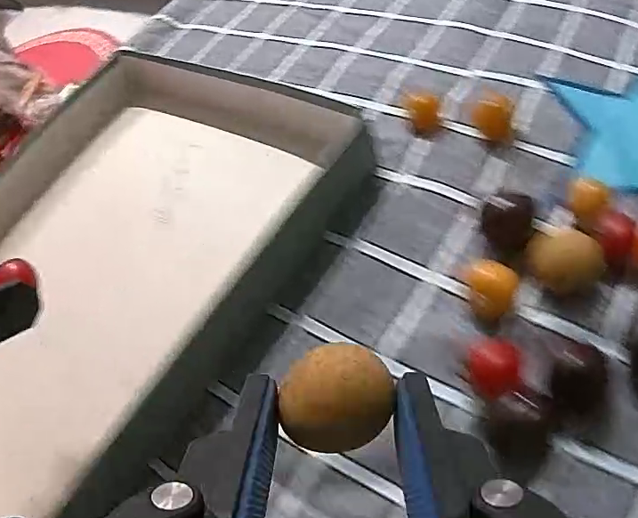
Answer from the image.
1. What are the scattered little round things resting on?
They are resting on a grey cloth with white lines.
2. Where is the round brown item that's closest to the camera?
Between the gripper's two fingers
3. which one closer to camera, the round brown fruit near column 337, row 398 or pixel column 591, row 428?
round brown fruit near column 337, row 398
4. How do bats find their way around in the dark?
Many bats make high-pitched calls and listen for the echoes.
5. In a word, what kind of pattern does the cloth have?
Checked
